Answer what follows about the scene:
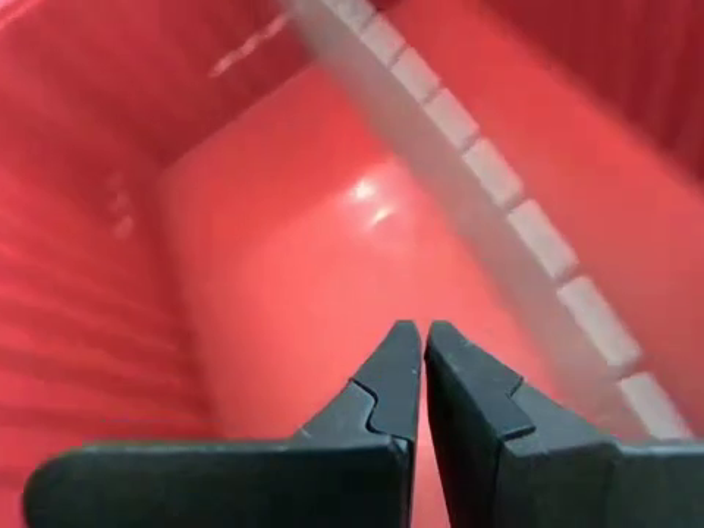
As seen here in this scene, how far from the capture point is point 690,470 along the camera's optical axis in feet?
0.110

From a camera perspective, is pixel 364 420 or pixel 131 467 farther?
pixel 364 420

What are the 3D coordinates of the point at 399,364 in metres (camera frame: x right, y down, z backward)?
(0.008, 0.017, -0.081)

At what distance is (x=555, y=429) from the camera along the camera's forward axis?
0.195ft

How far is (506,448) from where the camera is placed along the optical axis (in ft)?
0.182

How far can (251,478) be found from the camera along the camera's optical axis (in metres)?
0.036

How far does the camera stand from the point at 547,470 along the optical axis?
0.145 feet

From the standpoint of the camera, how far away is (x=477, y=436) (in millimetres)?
65

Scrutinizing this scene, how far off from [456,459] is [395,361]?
1.9 cm

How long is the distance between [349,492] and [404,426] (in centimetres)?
2.8

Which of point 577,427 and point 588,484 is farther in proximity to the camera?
point 577,427

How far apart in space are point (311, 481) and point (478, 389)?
4.2 cm

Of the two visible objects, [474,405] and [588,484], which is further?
[474,405]

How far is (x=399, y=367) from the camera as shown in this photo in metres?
0.079

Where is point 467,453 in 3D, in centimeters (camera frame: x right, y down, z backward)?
(1.7, 2.8, -7.0)

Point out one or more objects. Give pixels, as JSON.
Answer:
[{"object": "bin", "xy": [423, 341]}]

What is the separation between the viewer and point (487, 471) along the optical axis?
61 millimetres

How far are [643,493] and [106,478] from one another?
4.0cm
